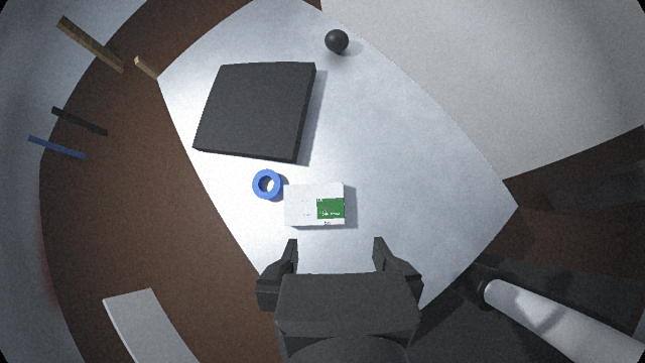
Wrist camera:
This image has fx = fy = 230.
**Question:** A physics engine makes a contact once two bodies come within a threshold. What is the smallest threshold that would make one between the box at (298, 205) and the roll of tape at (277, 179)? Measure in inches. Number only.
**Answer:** 0.4

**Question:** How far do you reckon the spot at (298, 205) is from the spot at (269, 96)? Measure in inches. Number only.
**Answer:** 9.2

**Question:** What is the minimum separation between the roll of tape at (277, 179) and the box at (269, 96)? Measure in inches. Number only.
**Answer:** 0.8

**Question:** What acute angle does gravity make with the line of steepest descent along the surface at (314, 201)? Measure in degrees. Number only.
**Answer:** 90

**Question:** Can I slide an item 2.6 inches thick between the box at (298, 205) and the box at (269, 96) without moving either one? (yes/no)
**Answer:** no

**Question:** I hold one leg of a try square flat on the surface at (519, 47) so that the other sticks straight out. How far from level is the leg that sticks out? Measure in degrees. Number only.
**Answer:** 0

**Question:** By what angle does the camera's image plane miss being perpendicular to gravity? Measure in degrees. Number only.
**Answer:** 12

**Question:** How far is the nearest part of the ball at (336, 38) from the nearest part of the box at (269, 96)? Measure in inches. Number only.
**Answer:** 2.2

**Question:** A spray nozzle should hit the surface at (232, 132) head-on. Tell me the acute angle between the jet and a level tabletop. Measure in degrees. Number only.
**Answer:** 90

